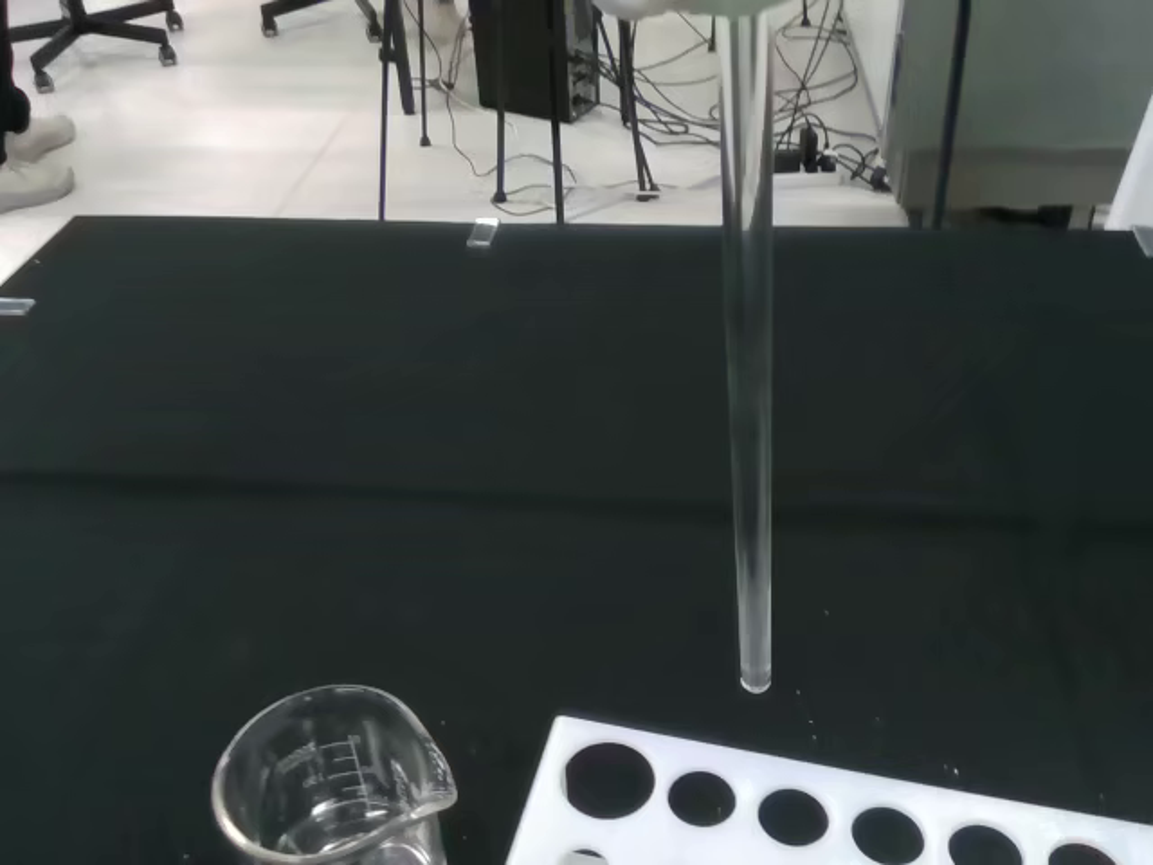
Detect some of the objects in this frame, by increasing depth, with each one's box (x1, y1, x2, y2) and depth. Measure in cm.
- glass beaker: [211, 685, 458, 865], 39.9 cm
- black tripod: [604, 20, 659, 202], 255.8 cm
- black power strip: [775, 128, 822, 173], 260.1 cm
- white shoe: [0, 157, 74, 213], 263.3 cm
- black computer tower: [470, 0, 598, 123], 266.8 cm
- white shoe: [5, 115, 76, 162], 278.0 cm

